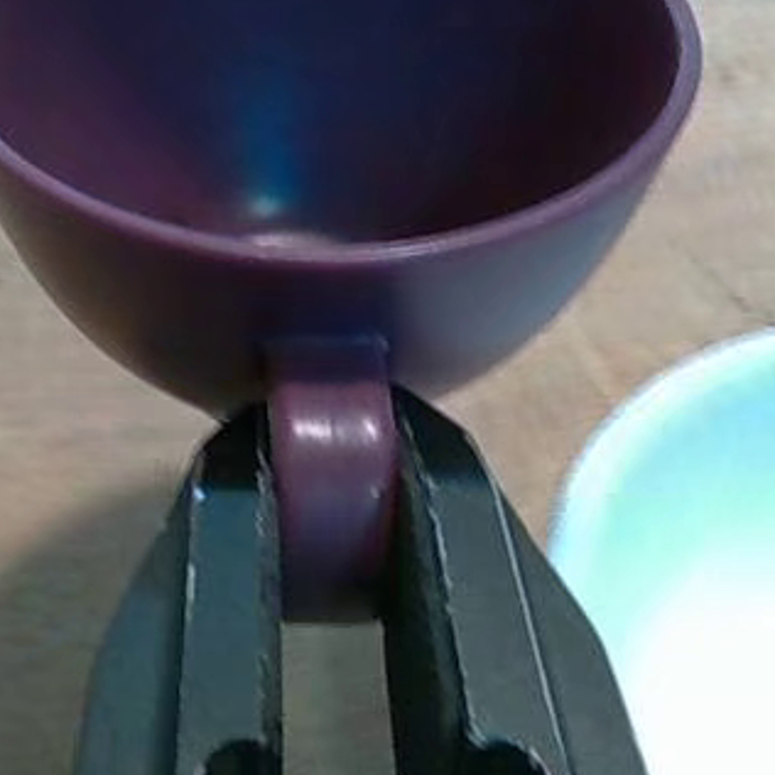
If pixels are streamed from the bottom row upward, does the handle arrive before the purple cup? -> Yes
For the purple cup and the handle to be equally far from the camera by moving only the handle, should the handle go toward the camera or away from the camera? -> Away from the camera
